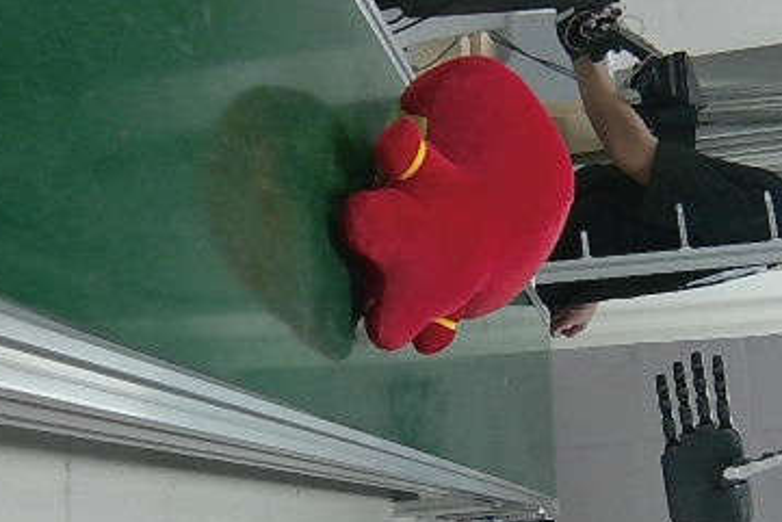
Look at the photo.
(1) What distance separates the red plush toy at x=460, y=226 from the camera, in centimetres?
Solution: The estimated depth of the red plush toy at x=460, y=226 from the camera is 53.0 cm.
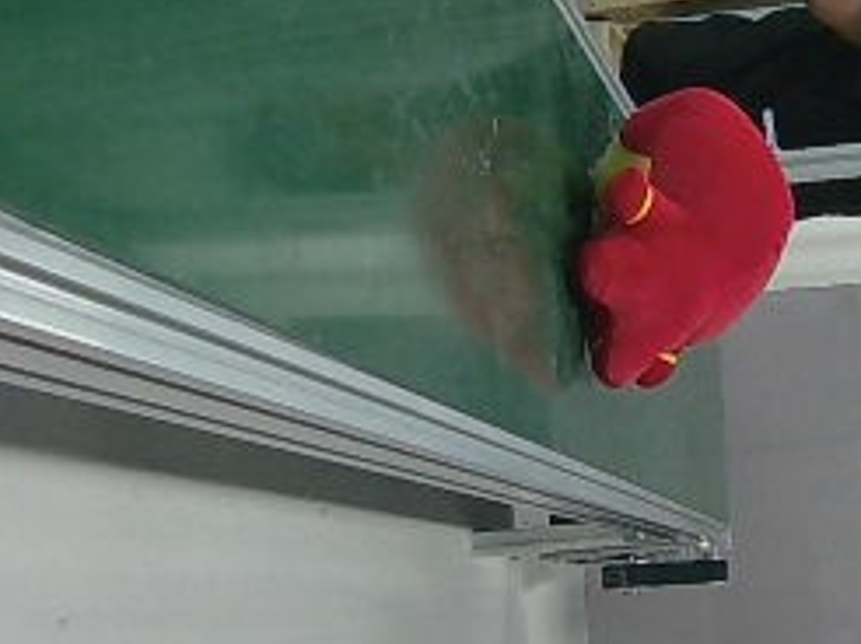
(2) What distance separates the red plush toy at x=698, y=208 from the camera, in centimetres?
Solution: The estimated depth of the red plush toy at x=698, y=208 from the camera is 89.8 cm.
